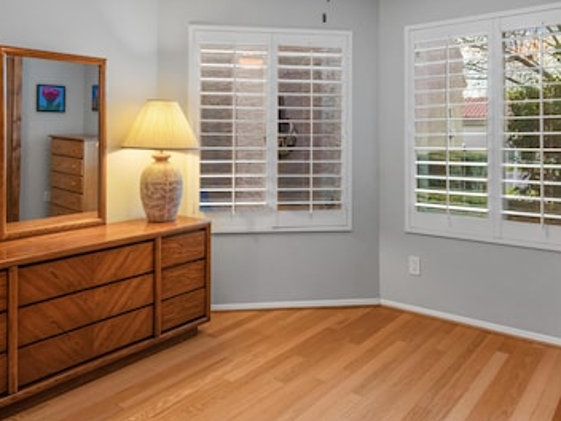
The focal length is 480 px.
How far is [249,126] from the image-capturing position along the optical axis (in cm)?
345

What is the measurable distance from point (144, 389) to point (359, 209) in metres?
1.98

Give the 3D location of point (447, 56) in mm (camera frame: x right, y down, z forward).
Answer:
(1165, -1083, 3281)

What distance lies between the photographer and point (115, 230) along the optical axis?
2868 mm

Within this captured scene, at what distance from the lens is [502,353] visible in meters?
2.99

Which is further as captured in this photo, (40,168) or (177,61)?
(177,61)

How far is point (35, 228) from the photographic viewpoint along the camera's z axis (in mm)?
2667

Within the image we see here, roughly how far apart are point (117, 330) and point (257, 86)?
1.89 metres

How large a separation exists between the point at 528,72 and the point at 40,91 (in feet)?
9.70

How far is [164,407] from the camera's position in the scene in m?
2.39

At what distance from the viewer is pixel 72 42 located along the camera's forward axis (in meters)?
2.88

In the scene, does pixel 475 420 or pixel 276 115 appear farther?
pixel 276 115

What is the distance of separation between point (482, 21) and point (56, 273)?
3005 mm

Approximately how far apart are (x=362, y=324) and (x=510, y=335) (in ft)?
3.14

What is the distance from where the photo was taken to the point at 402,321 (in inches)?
137

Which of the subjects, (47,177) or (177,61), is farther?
(177,61)

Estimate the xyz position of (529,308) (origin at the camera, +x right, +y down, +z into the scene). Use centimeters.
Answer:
(160, 62, 316)

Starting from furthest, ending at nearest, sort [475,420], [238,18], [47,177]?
[238,18] → [47,177] → [475,420]

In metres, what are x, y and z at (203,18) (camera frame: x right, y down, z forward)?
(-0.56, -1.40, 3.36)

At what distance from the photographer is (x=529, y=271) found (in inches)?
123

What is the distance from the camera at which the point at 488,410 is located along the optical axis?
2.38 meters

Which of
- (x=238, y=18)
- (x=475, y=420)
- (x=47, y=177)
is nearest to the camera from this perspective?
(x=475, y=420)

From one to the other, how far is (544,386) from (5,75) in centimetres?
328
